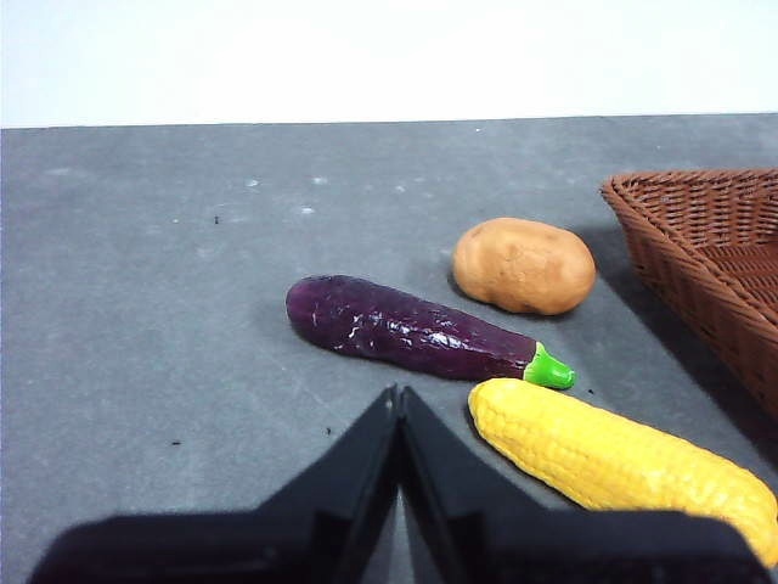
Along the tool's pointing axis, how far past the tip is the basket at (700,228) (inches)? Number only.
12.1

How far is the basket at (700,228) displaced sideways from the gripper fingers (inches)?
9.3 right

Gripper aimed at the eggplant at (355,316), within 0.95 inches? Yes or no?
no

Is the gap between the fingertips and the rounded orange-brown potato at (517,264) smaller than 17 inches? Yes or no?
yes

How far forward until the jaws are level with the eggplant at (355,316) (inches)? Number only.
6.6

